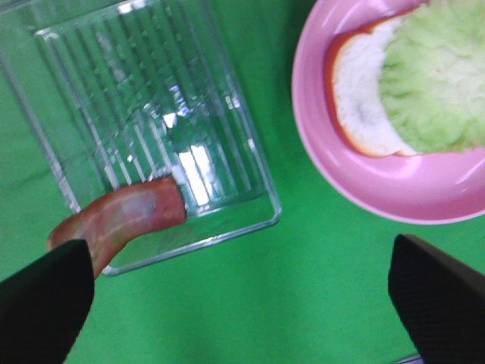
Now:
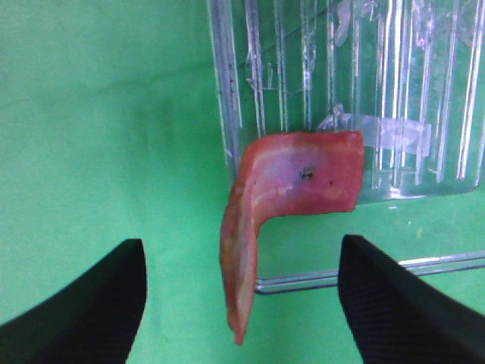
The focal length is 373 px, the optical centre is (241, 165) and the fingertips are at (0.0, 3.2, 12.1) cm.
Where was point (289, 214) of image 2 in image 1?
[148, 233]
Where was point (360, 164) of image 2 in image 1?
[177, 194]
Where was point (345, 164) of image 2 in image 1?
[168, 196]
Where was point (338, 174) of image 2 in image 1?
[167, 202]
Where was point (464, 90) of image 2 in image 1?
[227, 141]
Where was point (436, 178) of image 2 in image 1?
[234, 193]
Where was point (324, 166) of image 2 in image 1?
[158, 200]
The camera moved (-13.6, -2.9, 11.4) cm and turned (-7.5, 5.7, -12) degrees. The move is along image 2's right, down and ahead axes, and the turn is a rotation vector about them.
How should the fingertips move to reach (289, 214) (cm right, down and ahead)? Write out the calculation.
In image 1: (148, 233)
Lens distortion: small
Corrected for the turn = (148, 233) rotated by (7.5, -5.7, 12) degrees = (102, 160)
Disparity in x = 102 - 289 = -187 px
Pixels from centre = 102 - 241 = -139 px
Depth = (focal length * move right - pixels from centre * move ahead) / disparity = (373 * (-13.6) - (-139) * 11.4) / (-187) = (-5072.8 - (-1584.6)) / (-187) = -3488.2 / (-187) = 18.7 cm
Right of the camera = (x - centre x) * depth / focal length = (289 - 241) * 18.7 / 373 = 2.4 cm
Down from the camera = (y - centre y) * depth / focal length = (214 - 165) * 18.7 / 373 = 2.5 cm
From the fingertips = (right, down, depth) - fingertips = (2.4, 2.5, 18.7) - (0.0, 3.2, 12.1) = (2.4, -0.7, 6.6) cm
Between the fingers? no
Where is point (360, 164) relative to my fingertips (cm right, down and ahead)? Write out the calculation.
In image 1: (177, 194)
Lens distortion: small
Corrected for the turn = (177, 194) rotated by (7.5, -5.7, 12) degrees = (139, 127)
Disparity in x = 139 - 360 = -221 px
Pixels from centre = 139 - 241 = -102 px
Depth = (focal length * move right - pixels from centre * move ahead) / disparity = (373 * (-13.6) - (-102) * 11.4) / (-221) = (-5072.8 - (-1162.8)) / (-221) = -3910 / (-221) = 17.7 cm
Right of the camera = (x - centre x) * depth / focal length = (360 - 241) * 17.7 / 373 = 5.6 cm
Down from the camera = (y - centre y) * depth / focal length = (164 - 165) * 17.7 / 373 = 0.0 cm
From the fingertips = (right, down, depth) - fingertips = (5.6, 0.0, 17.7) - (0.0, 3.2, 12.1) = (5.6, -3.2, 5.6) cm
Between the fingers? no
